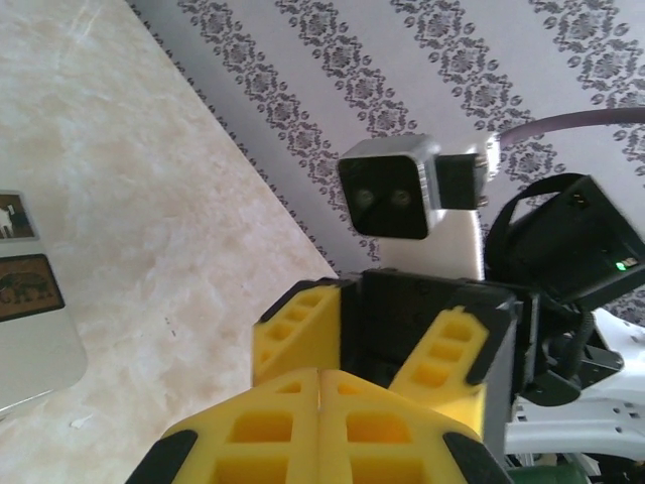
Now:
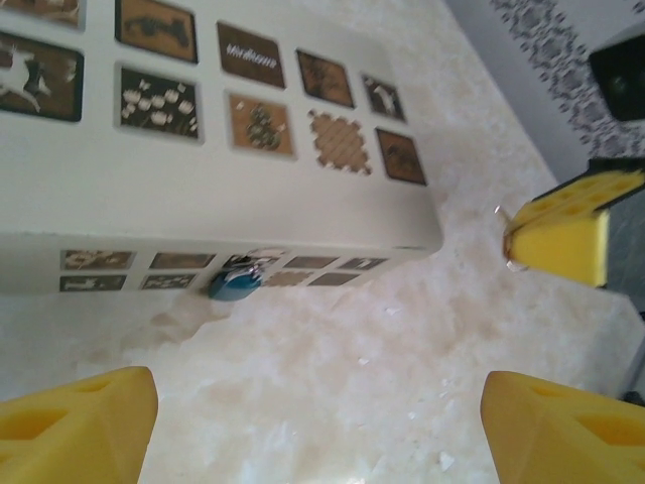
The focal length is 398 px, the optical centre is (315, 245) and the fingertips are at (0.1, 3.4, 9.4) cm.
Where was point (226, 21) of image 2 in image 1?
out of view
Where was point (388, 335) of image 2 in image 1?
[75, 452]
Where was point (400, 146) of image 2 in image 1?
[19, 274]
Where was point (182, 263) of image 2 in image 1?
out of view
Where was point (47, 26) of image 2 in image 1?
out of view
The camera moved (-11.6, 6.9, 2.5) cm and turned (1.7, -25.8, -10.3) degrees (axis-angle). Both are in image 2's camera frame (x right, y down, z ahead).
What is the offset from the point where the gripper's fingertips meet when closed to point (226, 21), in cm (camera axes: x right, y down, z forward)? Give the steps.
Same point in image 1: out of view, so can't triangulate
Depth ≈ 22.4 cm
Right of the camera = (x - centre x) · depth / focal length = (226 - 315) · 22.4 / 398 = -5.0 cm
Down from the camera = (y - centre y) · depth / focal length = (21 - 245) · 22.4 / 398 = -12.6 cm
Offset = (right, down, depth) - fingertips = (-5.0, -12.6, 22.4) - (0.1, 3.4, 9.4) = (-5.1, -16.0, 13.0) cm
If I closed now, would that point be between the fingertips? no
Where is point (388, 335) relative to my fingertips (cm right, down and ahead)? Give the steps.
Same point in image 1: (75, 452)
Lens distortion: small
With the camera's turn undone = (75, 452) rotated by (-1.7, 25.8, 10.3) degrees = (248, 408)
Shift in x = 248 - 388 = -140 px
Pixels from centre = 248 - 315 = -67 px
Depth = (focal length · move right - pixels from centre · move ahead) / shift = (398 · (-11.6) - (-67) · 2.5) / (-140) = (-4616.8 - (-167.5)) / (-140) = -4449.3 / (-140) = 31.8 cm
Right of the camera = (x - centre x) · depth / focal length = (388 - 315) · 31.8 / 398 = 5.8 cm
Down from the camera = (y - centre y) · depth / focal length = (335 - 245) · 31.8 / 398 = 7.2 cm
Offset = (right, down, depth) - fingertips = (5.8, 7.2, 31.8) - (0.1, 3.4, 9.4) = (5.7, 3.8, 22.4) cm
If I closed now, would that point be between the fingertips? no
